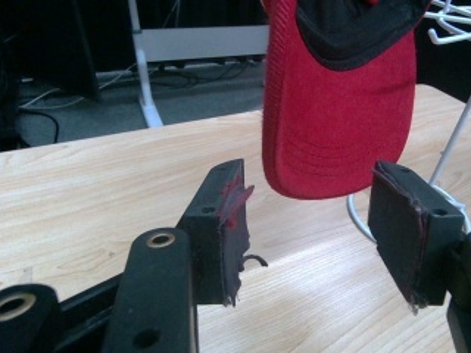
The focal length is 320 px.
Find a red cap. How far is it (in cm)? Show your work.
Location: (339, 93)
Endpoints: (335, 196), (342, 38)
Apparent span = sqrt((342 - 335)^2 + (196 - 38)^2) = 158 px
Actual span: about 9.5 cm
Depth = focal length * actual span / apparent span = 320 * 9.5 / 158 = 19.2 cm
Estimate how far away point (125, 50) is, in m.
1.82
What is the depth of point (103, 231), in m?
0.30
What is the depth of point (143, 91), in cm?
156.7
